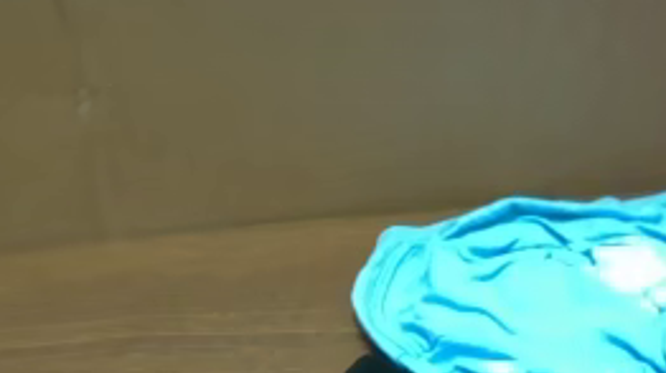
Query: Are the camera and the surface at column 377, row 173 separated by more than 260mm?
Result: yep
Query: In this image, is the surface at column 329, row 356 over 240mm away from the camera?
Result: yep
Query: I need the actual distance from the surface at column 377, row 173 to the surface at column 120, row 156, not the on-screen one. [millimetres]
Result: approximately 190mm
Query: what depth is the surface at column 484, row 366 at
[millimetres]
Result: approximately 416mm
Query: How far is the surface at column 13, row 247 from where the picture was taken? [millimetres]
Result: approximately 625mm
Query: Who's farther from the camera here, the surface at column 484, row 308 or the surface at column 52, row 178?
Result: the surface at column 52, row 178
Query: Estimate the real-world distance between the surface at column 484, row 308 and the surface at column 329, row 356. [millimetres]
Result: approximately 88mm
Query: Work out how far the surface at column 120, row 156 is from the camera's viewpoint. [millimetres]
Result: approximately 603mm
